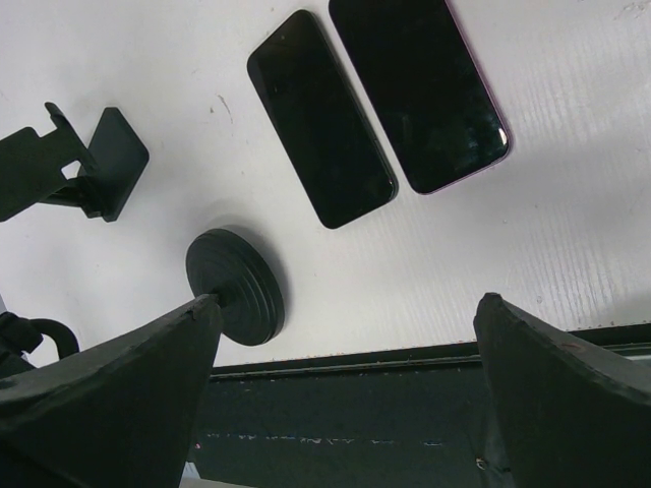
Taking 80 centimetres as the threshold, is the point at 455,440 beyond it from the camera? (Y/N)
N
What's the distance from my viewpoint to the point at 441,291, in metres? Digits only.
0.306
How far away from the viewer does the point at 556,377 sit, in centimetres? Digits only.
9.5
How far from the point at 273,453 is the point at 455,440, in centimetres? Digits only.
21.1
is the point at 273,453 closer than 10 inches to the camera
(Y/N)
N
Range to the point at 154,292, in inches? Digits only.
19.8
